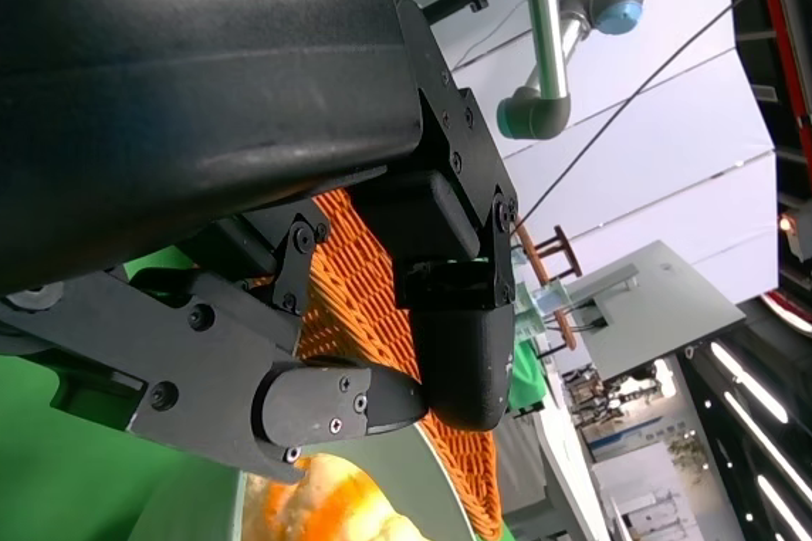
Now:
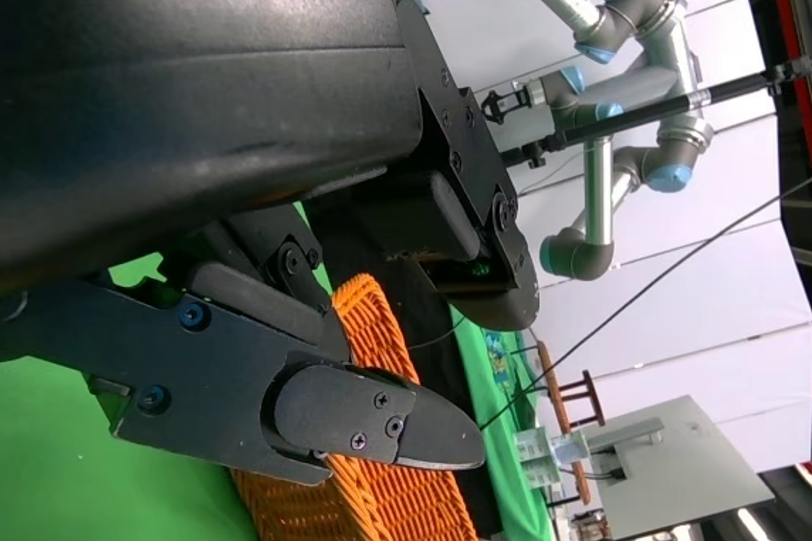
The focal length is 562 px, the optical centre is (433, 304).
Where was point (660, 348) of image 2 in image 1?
[628, 200]
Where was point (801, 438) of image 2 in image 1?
[768, 267]
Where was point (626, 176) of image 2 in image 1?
[575, 23]
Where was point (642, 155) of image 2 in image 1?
out of view
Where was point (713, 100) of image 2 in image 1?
out of view
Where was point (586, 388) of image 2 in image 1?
[560, 242]
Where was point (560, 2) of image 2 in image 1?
out of view
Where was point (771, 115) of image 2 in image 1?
out of view
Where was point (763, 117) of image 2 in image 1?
out of view
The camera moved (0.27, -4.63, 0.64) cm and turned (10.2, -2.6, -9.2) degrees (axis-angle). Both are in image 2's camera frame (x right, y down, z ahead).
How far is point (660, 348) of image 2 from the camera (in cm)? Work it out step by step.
In image 1: (628, 200)
Lens distortion: small
With the camera's turn undone = (628, 200) rotated by (-10.2, 2.6, 9.2) degrees = (661, 334)
Disparity in y = 334 - 348 = -14 px
Pixels from centre = 334 - 304 = 30 px
Depth = (focal length * move down - pixels from centre * move ahead) / disparity = (562 * (-4.63) - 30 * 0.64) / (-14) = (-2602.06 - 19.2) / (-14) = -2621.26 / (-14) = 187.2 cm
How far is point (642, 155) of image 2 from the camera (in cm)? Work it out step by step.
In image 1: out of view, so can't triangulate
Depth ≈ 152.2 cm
